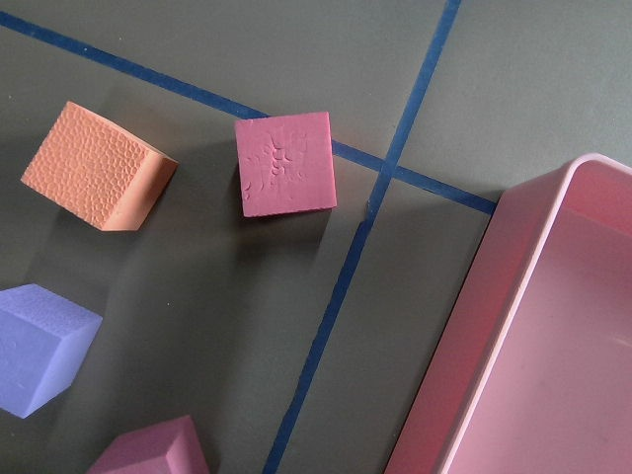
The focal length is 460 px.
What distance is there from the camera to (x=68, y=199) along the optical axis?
290 mm

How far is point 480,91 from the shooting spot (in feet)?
1.154

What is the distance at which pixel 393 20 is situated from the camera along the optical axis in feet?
1.146

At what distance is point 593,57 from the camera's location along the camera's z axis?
0.352 metres

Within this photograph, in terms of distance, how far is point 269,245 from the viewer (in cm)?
35.3

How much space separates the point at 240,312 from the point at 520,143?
0.253 meters

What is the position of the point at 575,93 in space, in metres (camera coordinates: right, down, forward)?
(0.200, -0.110, 0.353)

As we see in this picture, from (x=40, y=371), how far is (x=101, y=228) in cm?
10.2

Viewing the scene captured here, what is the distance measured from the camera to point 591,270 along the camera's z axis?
0.354m

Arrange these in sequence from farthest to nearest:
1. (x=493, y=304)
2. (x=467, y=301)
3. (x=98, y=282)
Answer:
(x=98, y=282) > (x=467, y=301) > (x=493, y=304)

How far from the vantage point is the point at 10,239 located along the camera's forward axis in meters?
0.350

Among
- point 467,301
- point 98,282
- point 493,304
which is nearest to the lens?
point 493,304

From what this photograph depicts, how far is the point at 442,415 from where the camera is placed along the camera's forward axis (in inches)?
11.40

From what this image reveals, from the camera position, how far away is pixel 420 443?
12.12 inches

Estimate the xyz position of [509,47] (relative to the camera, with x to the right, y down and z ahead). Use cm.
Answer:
(14.8, -14.5, 35.1)

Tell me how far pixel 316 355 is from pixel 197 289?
0.105 meters

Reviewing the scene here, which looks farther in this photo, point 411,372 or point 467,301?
point 411,372

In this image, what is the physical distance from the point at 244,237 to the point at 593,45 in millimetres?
309

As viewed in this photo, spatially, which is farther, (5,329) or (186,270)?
(186,270)

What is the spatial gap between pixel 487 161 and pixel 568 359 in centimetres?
16.7

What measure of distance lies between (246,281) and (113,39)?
0.693ft

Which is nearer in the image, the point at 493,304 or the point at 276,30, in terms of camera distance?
the point at 493,304

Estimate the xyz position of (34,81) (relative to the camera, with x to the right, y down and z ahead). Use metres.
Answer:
(-0.216, -0.118, 0.347)
